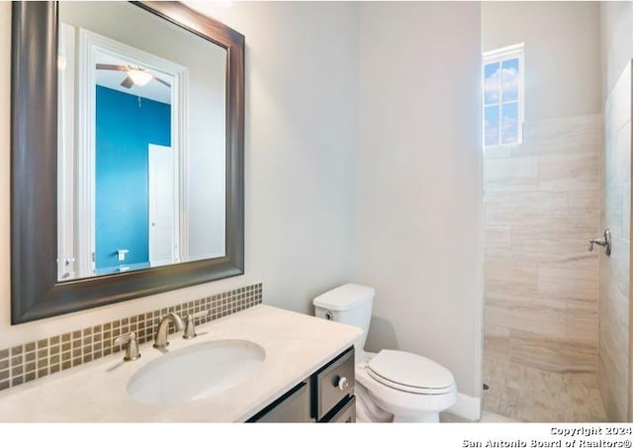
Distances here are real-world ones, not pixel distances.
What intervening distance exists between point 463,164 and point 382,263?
780 mm

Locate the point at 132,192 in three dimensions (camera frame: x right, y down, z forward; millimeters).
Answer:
(-601, -103, 1035)

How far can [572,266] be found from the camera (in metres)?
2.39

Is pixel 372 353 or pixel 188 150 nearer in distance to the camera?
pixel 188 150

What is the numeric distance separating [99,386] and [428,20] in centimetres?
232

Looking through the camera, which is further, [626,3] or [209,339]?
[626,3]

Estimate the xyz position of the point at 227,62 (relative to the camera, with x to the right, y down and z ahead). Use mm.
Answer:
(-357, -650, 1280)

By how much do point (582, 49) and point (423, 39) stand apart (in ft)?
4.54

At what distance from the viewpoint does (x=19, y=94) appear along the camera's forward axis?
769mm

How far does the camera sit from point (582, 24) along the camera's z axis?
2350 millimetres

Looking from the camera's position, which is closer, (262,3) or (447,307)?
(262,3)

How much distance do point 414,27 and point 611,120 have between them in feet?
4.15

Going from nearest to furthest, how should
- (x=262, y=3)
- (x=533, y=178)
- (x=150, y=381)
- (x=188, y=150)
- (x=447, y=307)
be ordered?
(x=150, y=381) → (x=188, y=150) → (x=262, y=3) → (x=447, y=307) → (x=533, y=178)

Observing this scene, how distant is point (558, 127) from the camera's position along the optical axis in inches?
94.6

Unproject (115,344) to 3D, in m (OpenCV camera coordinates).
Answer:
(-0.57, 0.34, 0.90)

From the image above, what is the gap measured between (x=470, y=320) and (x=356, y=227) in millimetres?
879

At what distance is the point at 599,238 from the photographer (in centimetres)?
213

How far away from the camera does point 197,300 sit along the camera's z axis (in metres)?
1.19

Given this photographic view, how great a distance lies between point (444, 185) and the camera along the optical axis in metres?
1.89

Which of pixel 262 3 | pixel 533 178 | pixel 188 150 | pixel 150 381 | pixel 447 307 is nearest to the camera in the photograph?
pixel 150 381

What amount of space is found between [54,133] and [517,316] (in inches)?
123

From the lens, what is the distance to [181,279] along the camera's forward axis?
1.14 metres

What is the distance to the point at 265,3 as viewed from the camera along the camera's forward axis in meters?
1.45
